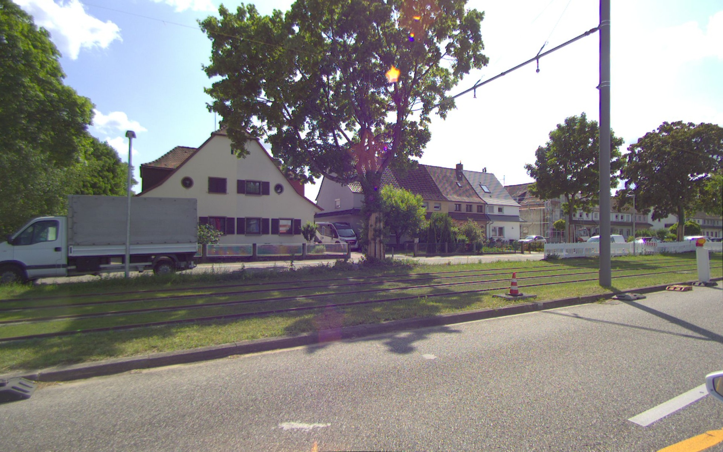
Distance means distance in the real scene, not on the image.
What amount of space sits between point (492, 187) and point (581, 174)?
89.8ft

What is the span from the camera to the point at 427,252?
29.3 meters

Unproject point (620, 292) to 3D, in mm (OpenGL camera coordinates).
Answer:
(6568, -1571, -9497)

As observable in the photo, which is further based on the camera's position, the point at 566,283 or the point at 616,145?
the point at 616,145

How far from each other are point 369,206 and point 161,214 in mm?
8809

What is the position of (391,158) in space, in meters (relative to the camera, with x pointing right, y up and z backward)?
(1.41, 3.48, -18.99)

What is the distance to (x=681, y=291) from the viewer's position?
1003cm

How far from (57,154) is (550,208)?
54.7 metres

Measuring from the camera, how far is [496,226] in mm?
49266

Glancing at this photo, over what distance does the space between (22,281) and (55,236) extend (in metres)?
1.50

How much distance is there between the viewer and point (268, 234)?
29.0 meters

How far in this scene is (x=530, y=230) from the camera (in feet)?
180

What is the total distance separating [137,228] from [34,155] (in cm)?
856

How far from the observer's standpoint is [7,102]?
1223cm

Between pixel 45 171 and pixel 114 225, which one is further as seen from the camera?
pixel 45 171

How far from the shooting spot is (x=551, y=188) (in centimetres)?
2586

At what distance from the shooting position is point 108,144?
4012 centimetres

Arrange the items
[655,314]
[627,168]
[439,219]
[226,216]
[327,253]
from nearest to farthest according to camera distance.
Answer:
[655,314]
[327,253]
[226,216]
[439,219]
[627,168]

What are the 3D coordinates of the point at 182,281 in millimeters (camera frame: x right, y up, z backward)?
(-5611, -1569, -11455)

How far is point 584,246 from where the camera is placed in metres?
26.0

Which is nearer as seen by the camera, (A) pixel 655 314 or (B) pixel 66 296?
(A) pixel 655 314

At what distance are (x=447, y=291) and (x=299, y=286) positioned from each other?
414 centimetres

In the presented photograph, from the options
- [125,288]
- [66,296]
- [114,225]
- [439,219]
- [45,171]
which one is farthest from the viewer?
[439,219]
